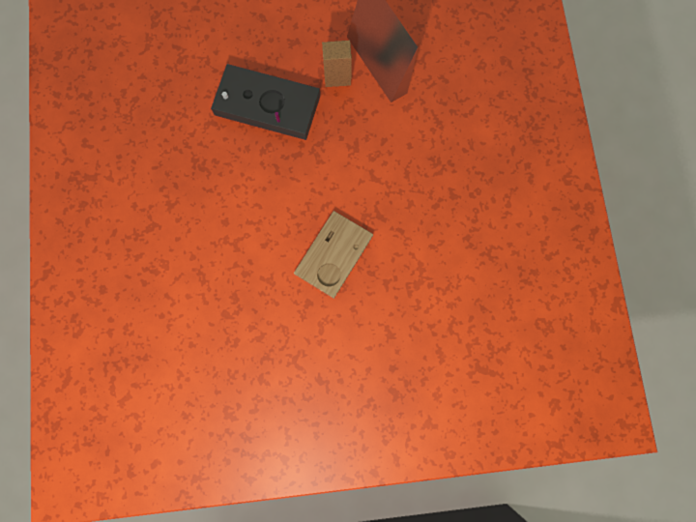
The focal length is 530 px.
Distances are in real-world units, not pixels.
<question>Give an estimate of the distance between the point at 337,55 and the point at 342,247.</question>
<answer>22.6 cm</answer>
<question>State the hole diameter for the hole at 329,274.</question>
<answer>2.8 cm</answer>
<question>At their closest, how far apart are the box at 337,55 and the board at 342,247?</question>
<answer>16.8 cm</answer>
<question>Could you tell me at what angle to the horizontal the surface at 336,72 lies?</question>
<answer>90 deg</answer>
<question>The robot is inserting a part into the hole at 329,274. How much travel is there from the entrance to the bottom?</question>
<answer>0.7 cm</answer>
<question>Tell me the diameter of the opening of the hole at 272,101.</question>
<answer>3.2 cm</answer>
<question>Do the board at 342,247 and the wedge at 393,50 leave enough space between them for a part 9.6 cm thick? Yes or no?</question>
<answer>Yes</answer>
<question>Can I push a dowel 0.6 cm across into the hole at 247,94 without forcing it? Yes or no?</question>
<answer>Yes</answer>
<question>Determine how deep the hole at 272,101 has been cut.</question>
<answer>0.7 cm</answer>
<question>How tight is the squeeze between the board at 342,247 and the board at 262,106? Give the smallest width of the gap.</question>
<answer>10.1 cm</answer>
